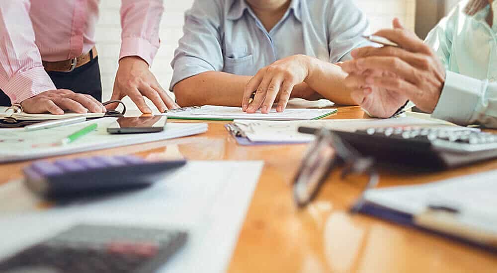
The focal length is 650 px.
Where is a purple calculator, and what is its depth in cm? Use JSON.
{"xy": [94, 176], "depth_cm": 61.2}
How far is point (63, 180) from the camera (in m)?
0.60
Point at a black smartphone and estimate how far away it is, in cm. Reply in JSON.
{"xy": [138, 125], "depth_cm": 95.5}
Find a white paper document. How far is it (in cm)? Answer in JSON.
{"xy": [337, 124], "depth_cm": 96.0}
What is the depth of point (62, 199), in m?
0.61
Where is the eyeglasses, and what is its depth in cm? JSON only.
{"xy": [327, 164], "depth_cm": 60.2}
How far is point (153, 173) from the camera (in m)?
0.63
